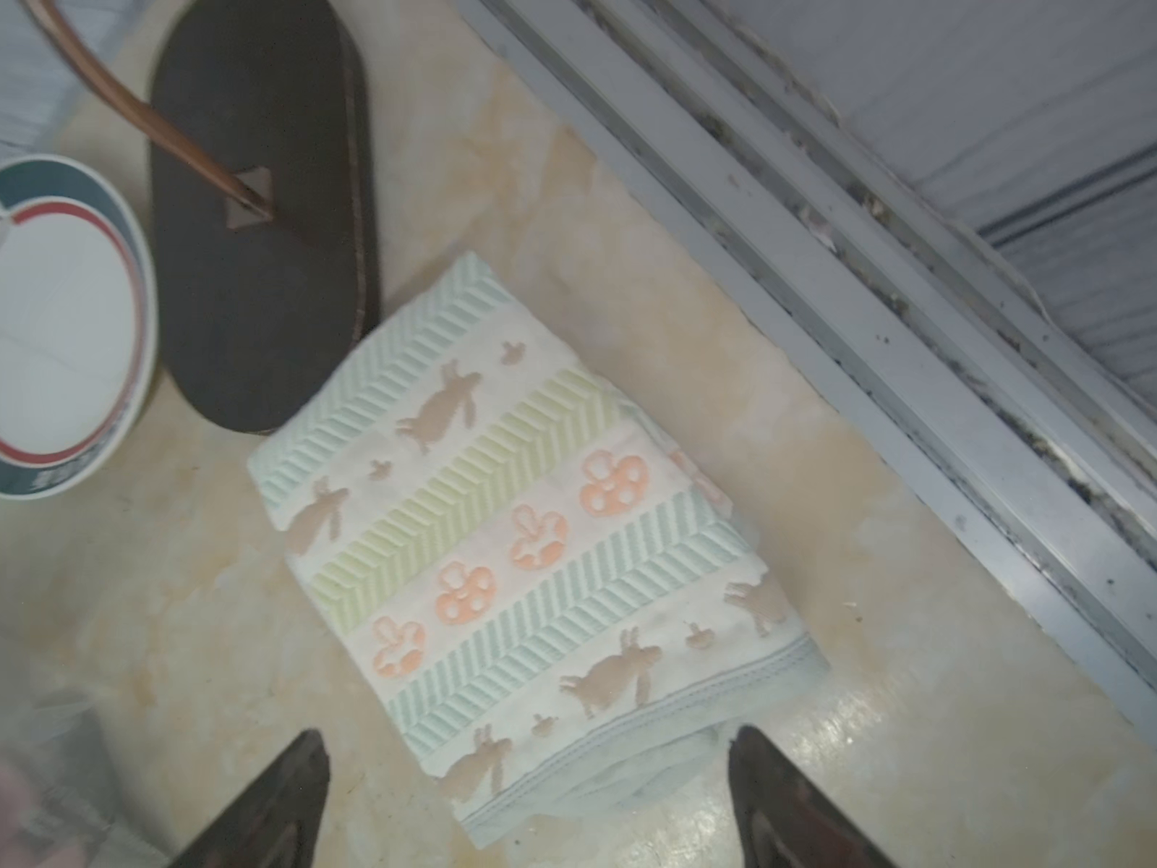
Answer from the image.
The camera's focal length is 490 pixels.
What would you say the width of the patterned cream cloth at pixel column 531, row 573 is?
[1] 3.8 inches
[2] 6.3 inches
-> 2
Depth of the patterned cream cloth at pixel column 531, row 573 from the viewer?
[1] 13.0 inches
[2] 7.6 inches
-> 2
